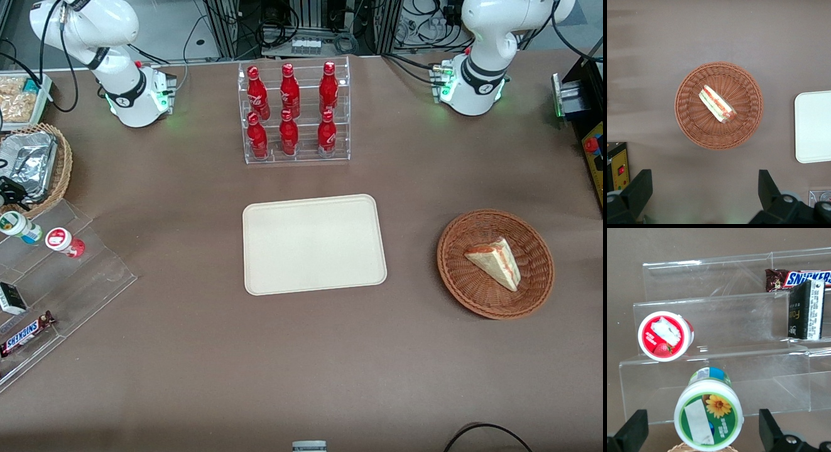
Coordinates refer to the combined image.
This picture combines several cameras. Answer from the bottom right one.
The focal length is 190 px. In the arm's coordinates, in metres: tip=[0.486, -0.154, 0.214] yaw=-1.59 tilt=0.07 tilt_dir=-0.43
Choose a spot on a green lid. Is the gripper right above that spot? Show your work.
Green lid: at (708, 414)
Spot straight below the gripper: (704, 411)
Offset right in the picture ≈ 0.004 m
Offset up in the picture ≈ 0.001 m
Picture right, in the arm's axes = (cos(yaw), sin(yaw)) = (cos(-1.59), sin(-1.59)) = (-0.019, -1.000)
Picture up, in the arm's axes = (-sin(yaw), cos(yaw)) = (1.000, -0.019)
Move = offset right × picture right + offset up × picture up = 0.004 × (-0.019, -1.000) + 0.001 × (1.000, -0.019) = (0.001, -0.004) m
New position = tip + move = (0.486, -0.154) + (0.001, -0.004) = (0.487, -0.158) m
Length of the move = √(0.001² + (-0.004)²) = 0.004 m
Lined up (within 0.02 m)? 0.004 < 0.02, so yes
